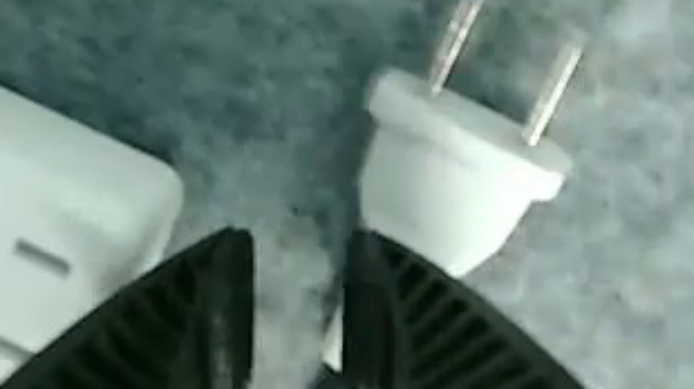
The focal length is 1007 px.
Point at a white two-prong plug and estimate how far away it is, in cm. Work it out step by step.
Pixel: (462, 163)
Edge pixels: (371, 85), (563, 183)
Size in pixels = √((563 − 371)² + (183 − 85)²) = 216 px
Real size ≈ 2.5 cm
Depth = focal length × real size ÷ size in pixels = 1007 × 2.5 ÷ 216 = 11.7 cm
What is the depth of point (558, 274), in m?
0.123
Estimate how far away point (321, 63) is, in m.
0.121
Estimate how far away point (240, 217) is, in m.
0.125
